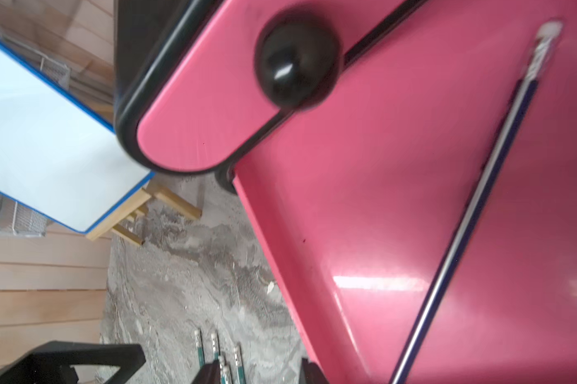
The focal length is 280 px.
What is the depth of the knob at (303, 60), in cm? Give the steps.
Real size ≈ 2.9 cm
Endpoints: (254, 60), (342, 60)
Size in pixels = 342 - 254 = 88 px
Distance from the camera = focal length · real size / size in pixels = 280 · 2.9 / 88 = 9.2 cm
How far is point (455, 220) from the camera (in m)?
0.146
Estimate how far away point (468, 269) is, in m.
0.145
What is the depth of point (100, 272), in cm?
66.3
